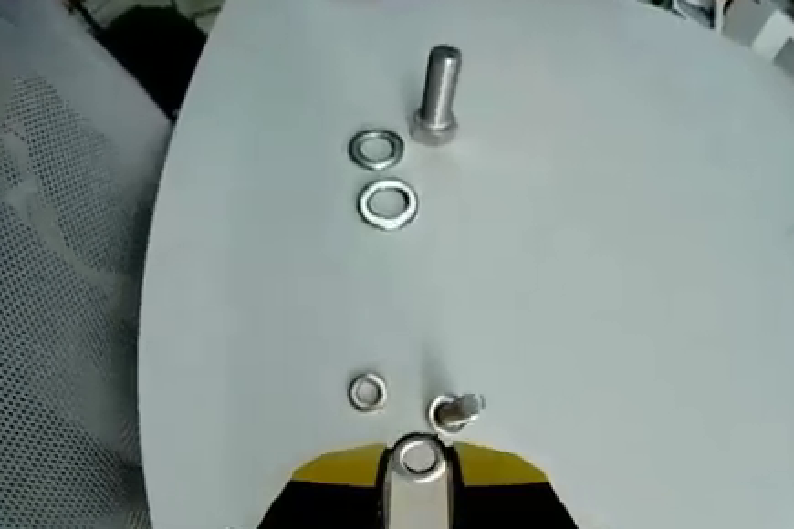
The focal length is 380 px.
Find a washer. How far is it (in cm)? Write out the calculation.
Pixel: (389, 223)
Endpoints: (358, 205), (417, 205)
Apparent size = 417 - 358 = 59 px
Actual size ~ 3.4 cm
Depth = focal length * actual size / apparent size = 380 * 3.4 / 59 = 21.9 cm
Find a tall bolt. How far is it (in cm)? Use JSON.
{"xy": [435, 123], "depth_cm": 23.5}
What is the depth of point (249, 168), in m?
0.23
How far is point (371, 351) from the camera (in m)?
0.19
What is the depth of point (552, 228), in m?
0.23
